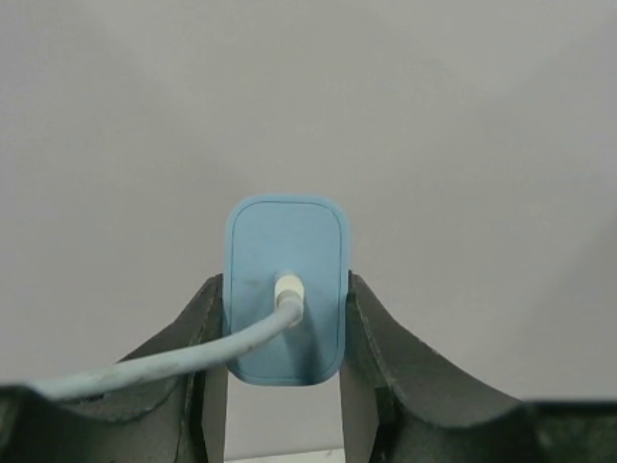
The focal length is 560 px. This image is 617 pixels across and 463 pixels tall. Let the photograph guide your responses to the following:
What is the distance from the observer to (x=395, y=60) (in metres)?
0.534

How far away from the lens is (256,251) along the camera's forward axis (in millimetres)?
125

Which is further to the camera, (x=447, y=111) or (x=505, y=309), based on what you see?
(x=505, y=309)

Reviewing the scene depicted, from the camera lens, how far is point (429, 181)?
60.9 cm

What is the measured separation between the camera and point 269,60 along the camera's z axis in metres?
0.514

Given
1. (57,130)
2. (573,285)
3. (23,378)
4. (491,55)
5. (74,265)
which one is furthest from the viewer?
(573,285)

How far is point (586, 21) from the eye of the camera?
54.7 cm

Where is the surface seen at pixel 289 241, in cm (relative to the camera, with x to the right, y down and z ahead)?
(-0.4, 0.2, 12.5)

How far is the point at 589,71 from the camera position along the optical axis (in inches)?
22.62

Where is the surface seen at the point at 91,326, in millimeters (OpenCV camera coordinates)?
(-249, 109, 630)

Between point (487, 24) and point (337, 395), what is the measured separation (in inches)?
21.09

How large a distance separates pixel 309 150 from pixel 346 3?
0.478 ft

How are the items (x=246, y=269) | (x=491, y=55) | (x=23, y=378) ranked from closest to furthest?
(x=246, y=269) < (x=491, y=55) < (x=23, y=378)

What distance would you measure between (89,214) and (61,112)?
0.358 ft

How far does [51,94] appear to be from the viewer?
49.6 centimetres

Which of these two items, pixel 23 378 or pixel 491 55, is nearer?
pixel 491 55

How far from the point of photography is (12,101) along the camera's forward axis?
0.494 m

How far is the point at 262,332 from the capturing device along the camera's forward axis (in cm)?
10.2

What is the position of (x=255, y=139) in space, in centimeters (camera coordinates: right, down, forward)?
(-5.3, -9.2, 55.1)

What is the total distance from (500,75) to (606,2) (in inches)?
4.73

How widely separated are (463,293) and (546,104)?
0.247 m

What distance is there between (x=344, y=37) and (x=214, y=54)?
0.400ft
